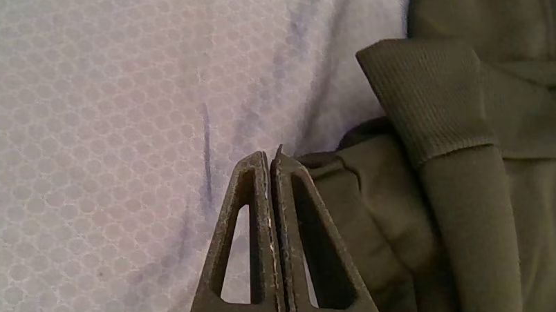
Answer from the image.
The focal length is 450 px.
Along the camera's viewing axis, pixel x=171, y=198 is 20.1 centimeters out.
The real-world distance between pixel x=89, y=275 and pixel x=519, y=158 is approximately 23.0 centimeters.
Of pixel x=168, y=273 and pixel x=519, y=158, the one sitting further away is pixel x=519, y=158.
